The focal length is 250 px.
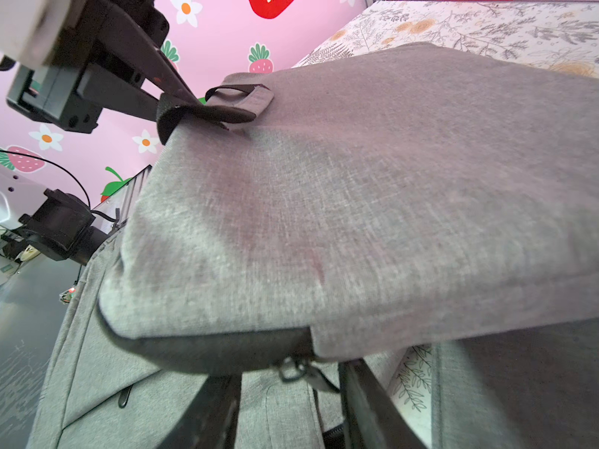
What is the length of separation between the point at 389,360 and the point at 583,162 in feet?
0.430

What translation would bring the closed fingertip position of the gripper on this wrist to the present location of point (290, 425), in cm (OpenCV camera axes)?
(-0.2, 7.2, 6.8)

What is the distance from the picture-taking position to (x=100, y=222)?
489mm

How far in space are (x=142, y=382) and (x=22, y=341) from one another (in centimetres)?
46.7

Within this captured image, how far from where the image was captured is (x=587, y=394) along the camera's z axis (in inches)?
4.87

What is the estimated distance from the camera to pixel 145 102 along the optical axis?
0.155 meters

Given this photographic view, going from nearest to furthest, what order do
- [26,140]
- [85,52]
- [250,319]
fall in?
[250,319], [85,52], [26,140]

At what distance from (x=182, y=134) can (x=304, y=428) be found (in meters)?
0.181

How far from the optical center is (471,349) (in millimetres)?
153

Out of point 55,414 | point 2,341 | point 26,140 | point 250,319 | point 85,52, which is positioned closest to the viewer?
point 250,319

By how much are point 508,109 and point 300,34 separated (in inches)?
26.30

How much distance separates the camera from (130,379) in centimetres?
21.1

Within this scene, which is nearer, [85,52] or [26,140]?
[85,52]

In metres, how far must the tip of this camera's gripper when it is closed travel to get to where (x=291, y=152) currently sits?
0.086

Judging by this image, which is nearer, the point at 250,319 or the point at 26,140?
the point at 250,319

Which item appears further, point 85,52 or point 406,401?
point 406,401

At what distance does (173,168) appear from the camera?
0.103 meters

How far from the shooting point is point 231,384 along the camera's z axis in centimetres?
7.4

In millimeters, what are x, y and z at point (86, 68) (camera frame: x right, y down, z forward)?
(-114, -78, 127)

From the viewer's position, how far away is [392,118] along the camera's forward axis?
156 mm

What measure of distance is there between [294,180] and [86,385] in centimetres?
28.6

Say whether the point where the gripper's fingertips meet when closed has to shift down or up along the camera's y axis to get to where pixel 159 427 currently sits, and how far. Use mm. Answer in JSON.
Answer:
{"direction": "down", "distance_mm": 98}

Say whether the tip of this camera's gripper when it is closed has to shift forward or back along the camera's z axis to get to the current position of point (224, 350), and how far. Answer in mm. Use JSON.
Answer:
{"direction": "back", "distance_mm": 31}

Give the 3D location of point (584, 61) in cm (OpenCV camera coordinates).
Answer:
(28.9, -15.5, 26.8)

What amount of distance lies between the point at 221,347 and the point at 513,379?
156 mm

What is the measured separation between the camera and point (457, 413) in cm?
14.2

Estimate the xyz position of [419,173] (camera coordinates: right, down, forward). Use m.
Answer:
(0.042, -0.017, 0.091)
